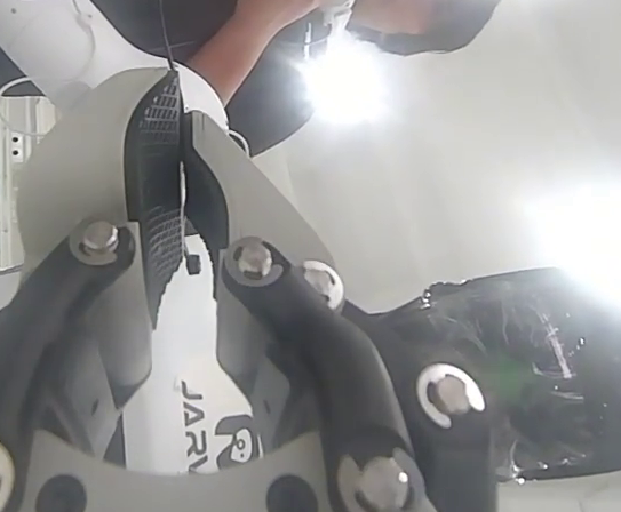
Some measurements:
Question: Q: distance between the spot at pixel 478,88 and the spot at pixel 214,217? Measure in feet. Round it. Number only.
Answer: 17

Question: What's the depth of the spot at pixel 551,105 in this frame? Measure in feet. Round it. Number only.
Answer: 15

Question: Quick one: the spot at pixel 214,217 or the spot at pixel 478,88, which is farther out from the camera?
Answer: spot at pixel 478,88

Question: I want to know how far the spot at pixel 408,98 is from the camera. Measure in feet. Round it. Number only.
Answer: 17

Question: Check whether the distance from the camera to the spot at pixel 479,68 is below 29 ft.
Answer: yes

